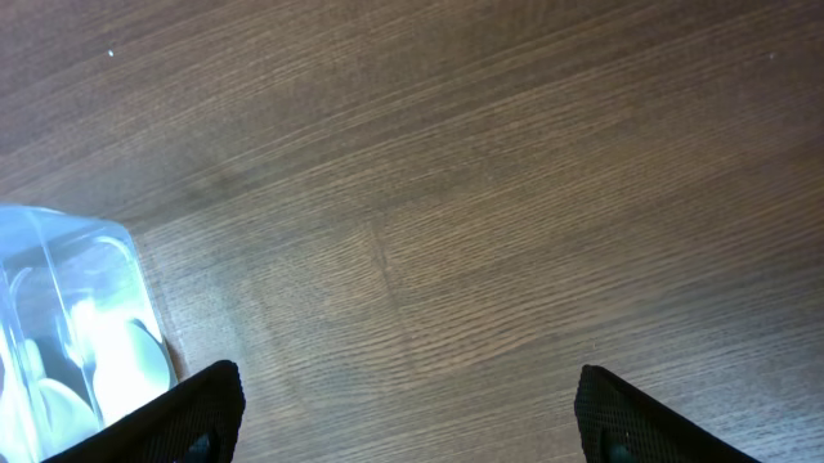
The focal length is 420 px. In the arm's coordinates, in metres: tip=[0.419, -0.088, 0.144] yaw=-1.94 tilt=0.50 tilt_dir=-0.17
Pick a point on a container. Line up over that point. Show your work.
Container: at (86, 368)
Going straight down, the gripper lands at: (437, 306)
Error right in the picture ≈ -0.232 m
Error up in the picture ≈ -0.046 m
Picture right, in the arm's axes = (cos(yaw), sin(yaw)) = (cos(-1.94), sin(-1.94)) = (-0.361, -0.933)
Picture up, in the arm's axes = (-sin(yaw), cos(yaw)) = (0.933, -0.361)
Move = error right × picture right + error up × picture up = -0.232 × (-0.361, -0.933) + (-0.046) × (0.933, -0.361) = (0.041, 0.233) m
Goal = tip + move = (0.419, -0.088) + (0.041, 0.233) = (0.460, 0.145) m
Length of the move = √(0.041² + 0.233²) = 0.237 m
Lined up before moving (within 0.02 m)? 0.237 ≥ 0.02, so no
